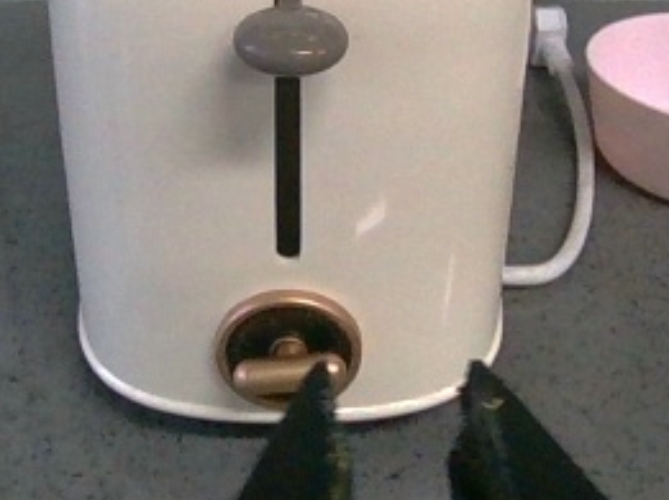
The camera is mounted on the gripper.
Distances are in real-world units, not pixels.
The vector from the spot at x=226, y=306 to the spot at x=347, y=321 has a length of 32 millimeters.
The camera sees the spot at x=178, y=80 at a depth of 240 millimeters.
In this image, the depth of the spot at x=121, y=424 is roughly 317 millimeters.
